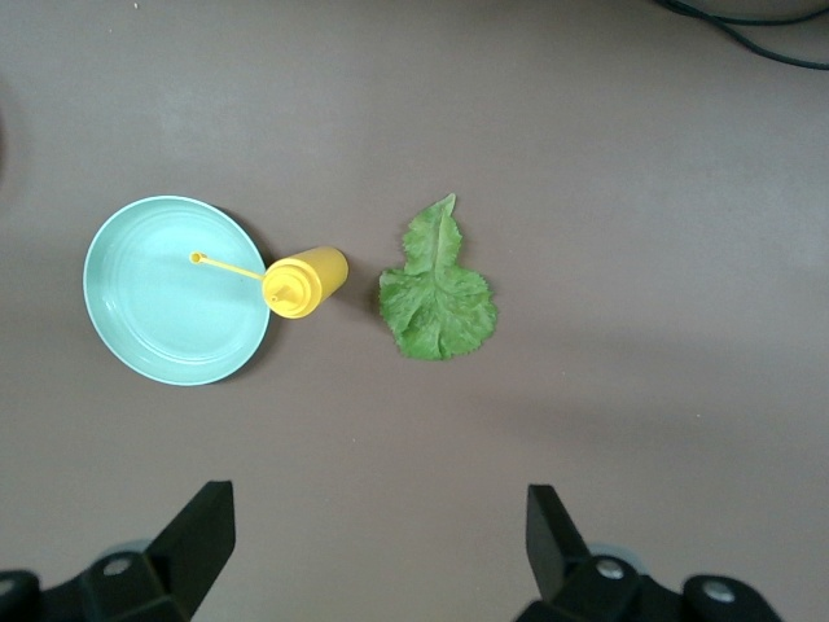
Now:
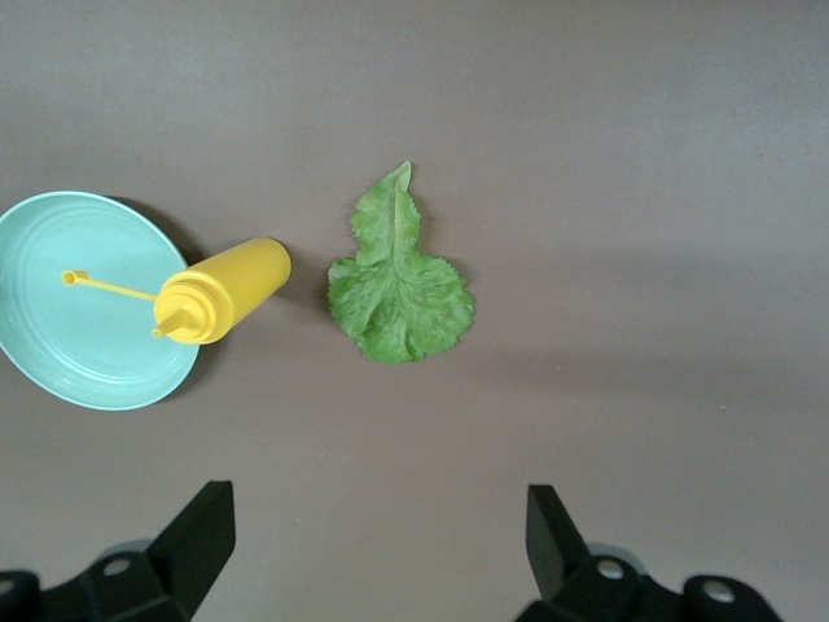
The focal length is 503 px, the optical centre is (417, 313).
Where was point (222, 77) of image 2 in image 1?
[310, 117]
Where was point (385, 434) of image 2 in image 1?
[412, 424]
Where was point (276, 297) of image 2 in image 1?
[333, 297]
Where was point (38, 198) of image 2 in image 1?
[149, 200]
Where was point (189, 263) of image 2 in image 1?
[262, 264]
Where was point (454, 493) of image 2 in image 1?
[467, 480]
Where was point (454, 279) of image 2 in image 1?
[483, 290]
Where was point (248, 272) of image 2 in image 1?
[326, 268]
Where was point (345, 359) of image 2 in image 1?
[384, 355]
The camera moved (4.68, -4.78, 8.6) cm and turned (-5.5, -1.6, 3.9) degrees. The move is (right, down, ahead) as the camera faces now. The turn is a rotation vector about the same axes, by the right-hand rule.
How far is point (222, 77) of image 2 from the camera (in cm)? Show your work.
Match in image 1: (310, 117)
Lens distortion: small
Without the rotation = (310, 117) rotated by (5.5, 1.6, -3.9) degrees = (305, 68)
Parallax in x = 305 - 222 = 83 px
Pixels from centre = 305 - 417 = -112 px
Depth = (focal length * move right - pixels from centre * move ahead) / parallax = (503 * 4.68 - (-112) * 8.6) / 83 = (2354.04 - (-963.2)) / 83 = 3317.24 / 83 = 40.0 cm
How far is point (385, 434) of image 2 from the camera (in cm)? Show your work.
Match in image 1: (412, 424)
Lens distortion: small
Without the rotation = (412, 424) rotated by (5.5, 1.6, -3.9) degrees = (432, 374)
Parallax in y = 374 - 434 = -60 px
Pixels from centre = 374 - 313 = 61 px
Depth = (focal length * move down - pixels from centre * move ahead) / parallax = (503 * (-4.78) - 61 * 8.6) / (-60) = (-2404.34 - 524.6) / (-60) = -2928.94 / (-60) = 48.8 cm
